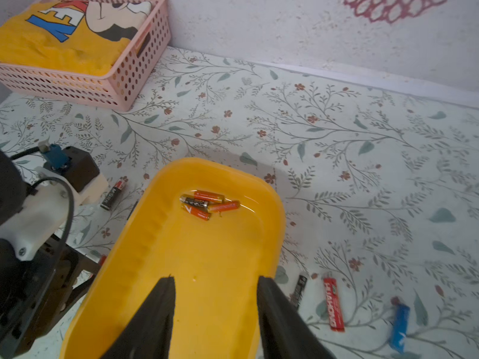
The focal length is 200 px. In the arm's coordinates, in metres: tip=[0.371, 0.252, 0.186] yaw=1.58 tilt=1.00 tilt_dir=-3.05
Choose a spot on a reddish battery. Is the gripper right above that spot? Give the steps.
Reddish battery: pixel (330, 283)
Going straight down, the gripper lands at: (233, 298)
Gap right in the picture ≈ 0.110 m
Gap up in the picture ≈ 0.014 m
Picture right, in the arm's axes = (cos(yaw), sin(yaw)) = (cos(1.58), sin(1.58)) = (-0.009, 1.000)
Picture up, in the arm's axes = (-sin(yaw), cos(yaw)) = (-1.000, -0.009)
Move = gap right × picture right + gap up × picture up = 0.110 × (-0.009, 1.000) + 0.014 × (-1.000, -0.009) = (-0.015, 0.110) m
Target = tip + move = (0.371, 0.252) + (-0.015, 0.110) = (0.356, 0.362) m
Distance to move = √((-0.015)² + 0.110²) = 0.111 m
Lined up (within 0.02 m)? 0.111 ≥ 0.02, so no
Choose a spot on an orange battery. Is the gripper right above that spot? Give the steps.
Orange battery: pixel (200, 195)
Going straight down, the gripper lands at: (233, 298)
Gap right in the picture ≈ -0.043 m
Gap up in the picture ≈ 0.122 m
Picture right, in the arm's axes = (cos(yaw), sin(yaw)) = (cos(1.58), sin(1.58)) = (-0.009, 1.000)
Picture up, in the arm's axes = (-sin(yaw), cos(yaw)) = (-1.000, -0.009)
Move = gap right × picture right + gap up × picture up = -0.043 × (-0.009, 1.000) + 0.122 × (-1.000, -0.009) = (-0.122, -0.044) m
Target = tip + move = (0.371, 0.252) + (-0.122, -0.044) = (0.249, 0.208) m
Distance to move = √((-0.122)² + (-0.044)²) = 0.130 m
Lined up (within 0.02 m)? 0.130 ≥ 0.02, so no
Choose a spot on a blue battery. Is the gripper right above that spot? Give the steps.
Blue battery: pixel (402, 316)
Going straight down, the gripper lands at: (233, 298)
Gap right in the picture ≈ 0.177 m
Gap up in the picture ≈ -0.015 m
Picture right, in the arm's axes = (cos(yaw), sin(yaw)) = (cos(1.58), sin(1.58)) = (-0.009, 1.000)
Picture up, in the arm's axes = (-sin(yaw), cos(yaw)) = (-1.000, -0.009)
Move = gap right × picture right + gap up × picture up = 0.177 × (-0.009, 1.000) + (-0.015) × (-1.000, -0.009) = (0.013, 0.177) m
Target = tip + move = (0.371, 0.252) + (0.013, 0.177) = (0.384, 0.429) m
Distance to move = √(0.013² + 0.177²) = 0.177 m
Lined up (within 0.02 m)? 0.177 ≥ 0.02, so no
